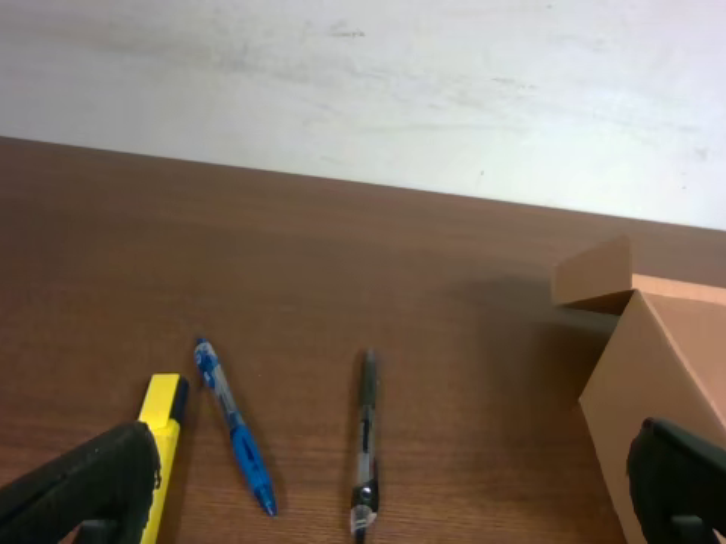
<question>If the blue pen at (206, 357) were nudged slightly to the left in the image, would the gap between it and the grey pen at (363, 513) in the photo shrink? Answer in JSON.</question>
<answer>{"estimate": "no"}</answer>
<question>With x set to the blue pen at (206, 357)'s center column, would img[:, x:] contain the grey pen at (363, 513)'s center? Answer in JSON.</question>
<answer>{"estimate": "yes"}</answer>
